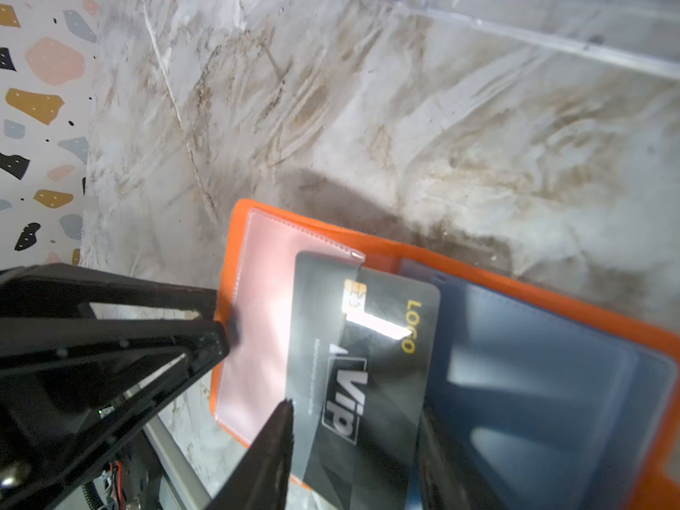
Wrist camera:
**Question:** Check if the point at <179, 375> is closer to camera than the point at <333, 263>.
A: No
B: Yes
**Answer:** A

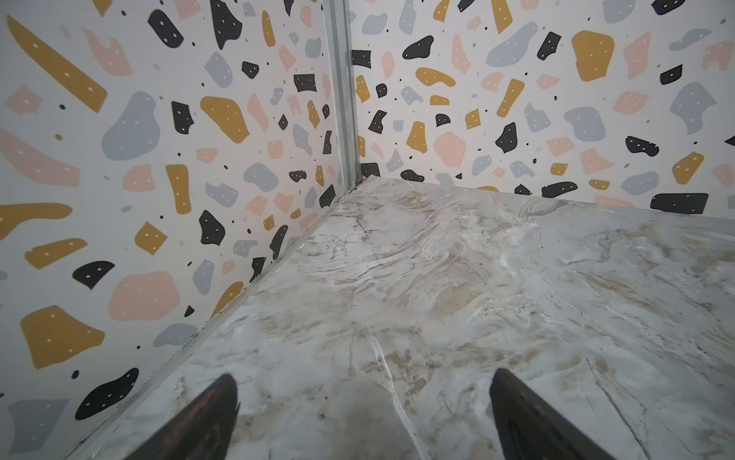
**Question:** Check if the point at <416, 418> is closer to camera than the point at <396, 79>.
A: No
B: Yes
**Answer:** B

